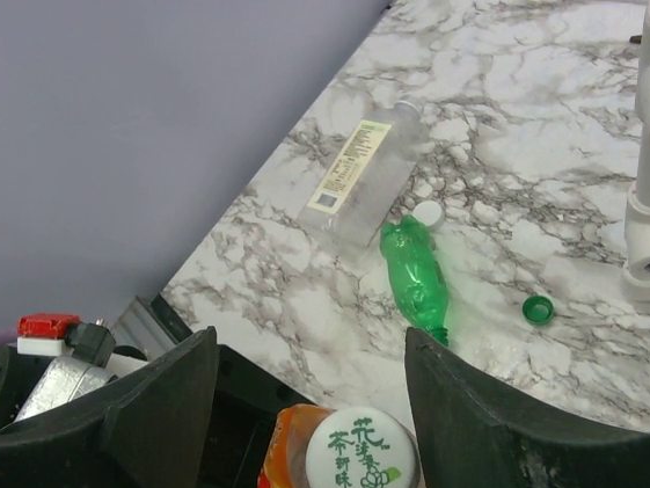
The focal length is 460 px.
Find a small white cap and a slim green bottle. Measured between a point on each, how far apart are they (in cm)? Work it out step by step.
Small white cap: pixel (430, 213), depth ≈ 57.7 cm
Slim green bottle: pixel (414, 272), depth ≈ 50.3 cm
Offset across the image ≈ 8.4 cm
Depth offset = 57.7 - 50.3 = 7.4 cm
Total distance = √(offset across the image² + depth offset²) = √(8.4² + 7.4²) = 11.2 cm
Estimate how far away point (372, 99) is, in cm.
72.5
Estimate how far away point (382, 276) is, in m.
0.583
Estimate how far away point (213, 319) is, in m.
0.690
